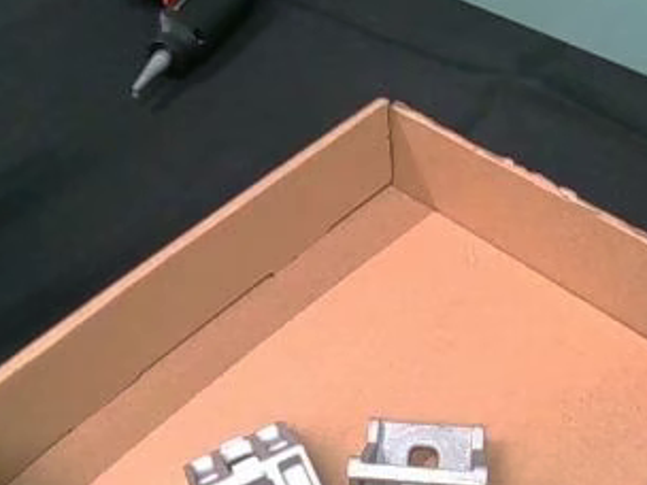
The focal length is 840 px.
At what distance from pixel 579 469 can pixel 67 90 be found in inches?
11.72

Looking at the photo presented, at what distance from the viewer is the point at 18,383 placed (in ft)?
0.819

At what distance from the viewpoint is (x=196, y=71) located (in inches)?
16.37

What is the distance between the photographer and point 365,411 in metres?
0.272

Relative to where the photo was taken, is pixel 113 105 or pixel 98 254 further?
pixel 113 105

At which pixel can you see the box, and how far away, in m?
[141,315], 0.276 m

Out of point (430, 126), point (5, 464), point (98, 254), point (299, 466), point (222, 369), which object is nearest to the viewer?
point (299, 466)

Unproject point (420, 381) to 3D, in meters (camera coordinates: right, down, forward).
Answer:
(0.032, 0.047, 0.278)

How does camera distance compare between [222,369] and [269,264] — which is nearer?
[222,369]

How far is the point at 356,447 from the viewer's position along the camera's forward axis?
263mm

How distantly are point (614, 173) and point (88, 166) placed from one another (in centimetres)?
22.2

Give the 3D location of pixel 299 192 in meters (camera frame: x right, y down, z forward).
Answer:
(-0.009, -0.018, 0.307)

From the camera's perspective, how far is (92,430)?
0.900 feet

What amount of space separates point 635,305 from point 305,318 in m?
0.111

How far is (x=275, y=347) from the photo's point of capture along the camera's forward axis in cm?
29.3

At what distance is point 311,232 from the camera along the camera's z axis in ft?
1.055

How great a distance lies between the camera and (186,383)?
0.935ft

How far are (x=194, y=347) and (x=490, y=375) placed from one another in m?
0.103
